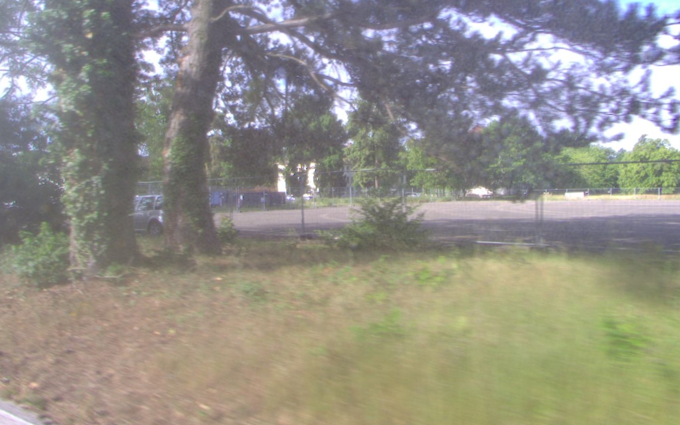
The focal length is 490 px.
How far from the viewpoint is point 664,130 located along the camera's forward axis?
8154 mm

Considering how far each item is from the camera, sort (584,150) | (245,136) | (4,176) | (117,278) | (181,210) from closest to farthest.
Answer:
(117,278), (181,210), (584,150), (4,176), (245,136)

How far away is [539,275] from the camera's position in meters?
6.33

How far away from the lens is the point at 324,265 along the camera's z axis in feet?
25.1

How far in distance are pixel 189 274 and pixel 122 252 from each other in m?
0.94

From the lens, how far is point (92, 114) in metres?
6.32

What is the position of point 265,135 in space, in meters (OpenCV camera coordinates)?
(-2.73, -2.70, 17.84)

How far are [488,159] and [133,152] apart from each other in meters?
6.99

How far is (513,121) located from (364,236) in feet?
13.9

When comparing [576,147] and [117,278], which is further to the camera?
[576,147]

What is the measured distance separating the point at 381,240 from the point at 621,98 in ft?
18.0

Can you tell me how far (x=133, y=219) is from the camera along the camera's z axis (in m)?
6.84

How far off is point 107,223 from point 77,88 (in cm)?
168

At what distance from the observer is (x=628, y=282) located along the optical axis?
6033 mm

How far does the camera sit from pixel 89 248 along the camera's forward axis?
20.9 ft

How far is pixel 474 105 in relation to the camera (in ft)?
31.0

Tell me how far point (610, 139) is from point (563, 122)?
31.6 inches

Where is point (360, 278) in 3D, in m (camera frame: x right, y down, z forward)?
(0.27, 0.82, 6.41)

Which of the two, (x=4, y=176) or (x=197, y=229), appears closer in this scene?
(x=197, y=229)

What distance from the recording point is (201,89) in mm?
9210

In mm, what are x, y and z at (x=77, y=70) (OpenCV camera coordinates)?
(-3364, -1754, 6220)

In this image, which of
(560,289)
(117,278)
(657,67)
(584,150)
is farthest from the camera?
(584,150)

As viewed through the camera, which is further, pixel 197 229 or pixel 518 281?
pixel 197 229
